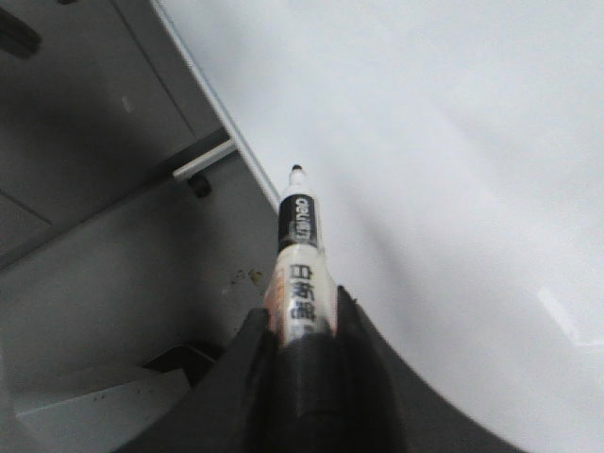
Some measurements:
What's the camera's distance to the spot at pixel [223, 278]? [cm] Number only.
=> 121.7
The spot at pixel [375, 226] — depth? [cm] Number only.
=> 35.4
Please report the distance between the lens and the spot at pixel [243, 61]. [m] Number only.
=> 0.455
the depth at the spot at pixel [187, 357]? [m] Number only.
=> 1.026
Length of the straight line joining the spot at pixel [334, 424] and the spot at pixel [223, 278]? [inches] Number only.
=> 46.3
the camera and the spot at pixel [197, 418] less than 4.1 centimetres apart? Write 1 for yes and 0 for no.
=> 0
